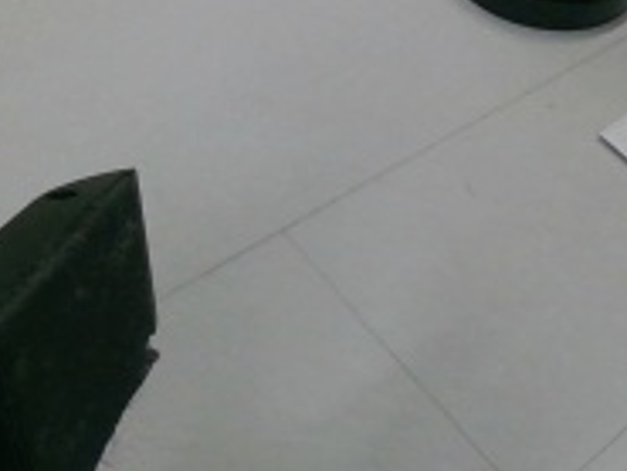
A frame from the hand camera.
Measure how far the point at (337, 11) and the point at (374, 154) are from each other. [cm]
6.4 cm
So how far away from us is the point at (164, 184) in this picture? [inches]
8.0 in
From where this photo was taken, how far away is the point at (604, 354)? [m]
0.172 m
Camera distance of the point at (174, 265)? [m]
0.187 m
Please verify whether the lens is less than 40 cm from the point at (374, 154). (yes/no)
yes
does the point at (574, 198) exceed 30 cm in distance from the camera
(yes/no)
no
